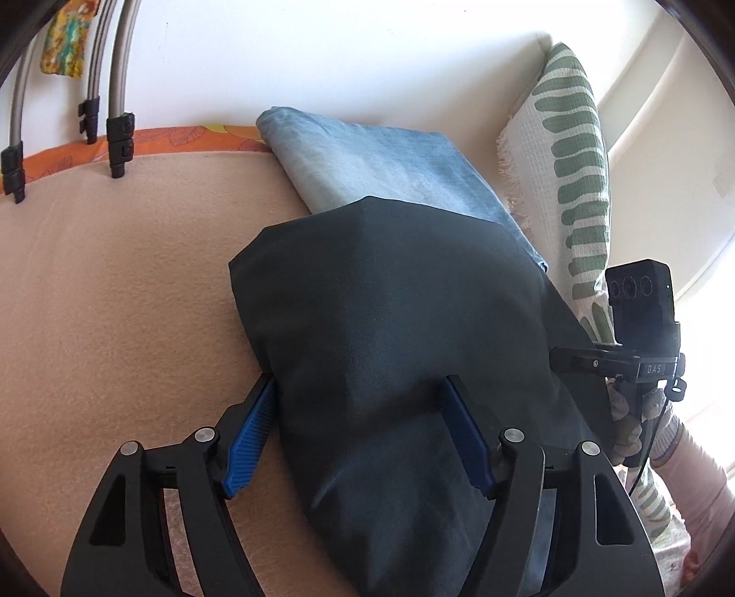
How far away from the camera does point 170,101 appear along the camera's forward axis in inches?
7.02

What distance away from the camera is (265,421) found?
0.095 m

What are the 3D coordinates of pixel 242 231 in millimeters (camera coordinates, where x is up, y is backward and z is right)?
(48, -168, -78)

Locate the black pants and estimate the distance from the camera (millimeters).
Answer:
(390, 299), 117 millimeters

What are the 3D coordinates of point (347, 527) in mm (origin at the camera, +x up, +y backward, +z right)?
(-82, -81, -5)

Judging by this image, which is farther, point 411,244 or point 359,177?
point 359,177

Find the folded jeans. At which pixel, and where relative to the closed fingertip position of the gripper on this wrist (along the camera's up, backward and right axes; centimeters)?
(381, 170), offset (16.2, -11.4, 1.8)

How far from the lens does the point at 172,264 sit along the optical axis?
0.132 metres

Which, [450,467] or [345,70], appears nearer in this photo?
[450,467]

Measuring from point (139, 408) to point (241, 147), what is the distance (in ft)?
0.814

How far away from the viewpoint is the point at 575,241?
1.272 ft

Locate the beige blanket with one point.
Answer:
[115,275]

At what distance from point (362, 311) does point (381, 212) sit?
0.056 m

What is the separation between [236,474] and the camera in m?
0.064

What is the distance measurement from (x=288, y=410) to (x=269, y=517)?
4.8cm

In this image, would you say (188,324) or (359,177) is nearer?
(188,324)

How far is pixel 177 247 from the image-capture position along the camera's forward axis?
5.47 inches

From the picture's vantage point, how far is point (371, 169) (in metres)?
0.235

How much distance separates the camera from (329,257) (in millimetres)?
115

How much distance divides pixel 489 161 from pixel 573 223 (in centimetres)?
23.4
